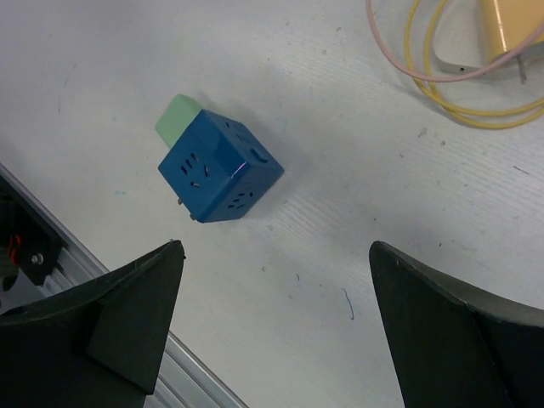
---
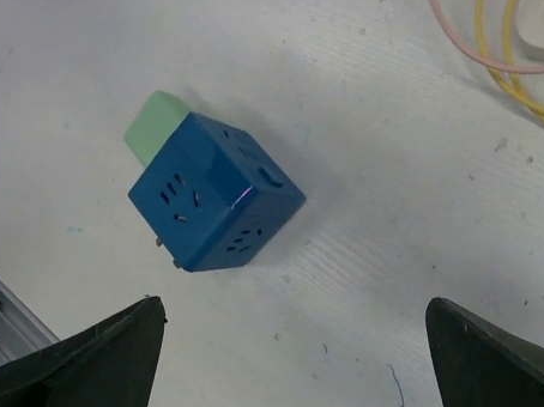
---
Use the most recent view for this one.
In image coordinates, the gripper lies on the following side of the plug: right.
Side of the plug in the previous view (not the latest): left.
